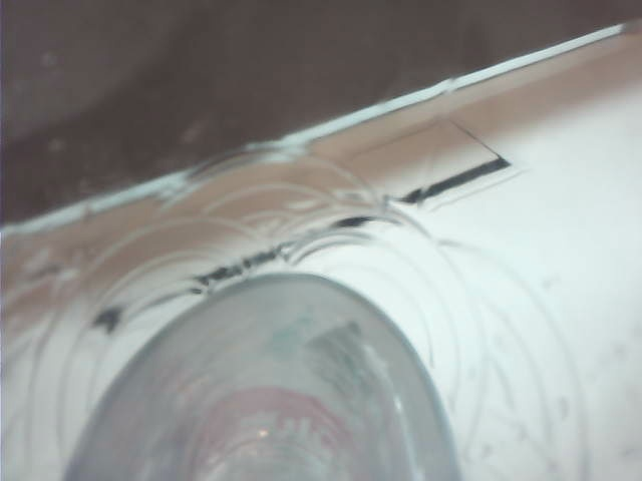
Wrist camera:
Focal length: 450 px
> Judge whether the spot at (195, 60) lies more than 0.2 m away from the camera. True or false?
True
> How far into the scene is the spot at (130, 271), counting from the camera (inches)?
14.7 in
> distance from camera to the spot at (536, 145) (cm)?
43.8 cm
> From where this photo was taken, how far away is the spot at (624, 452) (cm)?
24.1 cm
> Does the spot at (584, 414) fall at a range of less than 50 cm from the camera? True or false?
True
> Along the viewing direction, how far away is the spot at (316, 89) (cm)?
43.8 cm
